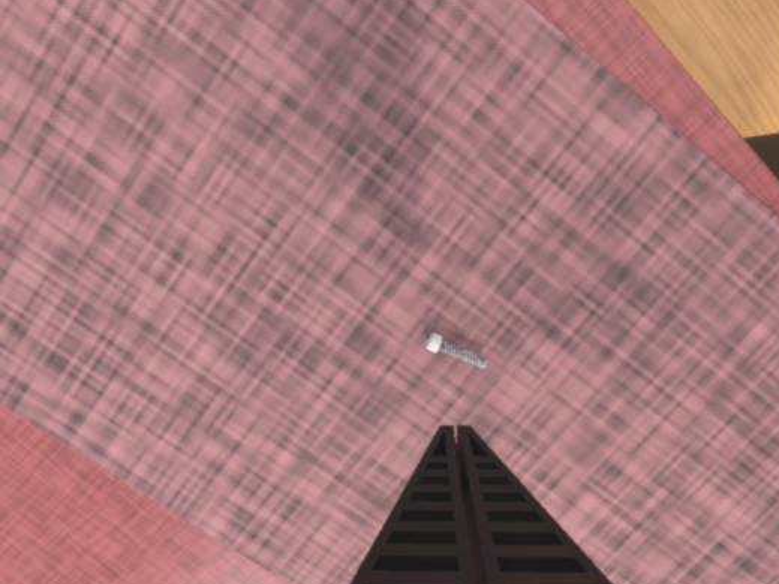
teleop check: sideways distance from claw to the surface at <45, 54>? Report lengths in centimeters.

left 16.9 centimeters

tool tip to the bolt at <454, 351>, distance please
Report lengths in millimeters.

approximately 49 millimeters

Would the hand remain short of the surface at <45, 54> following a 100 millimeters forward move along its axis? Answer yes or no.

no

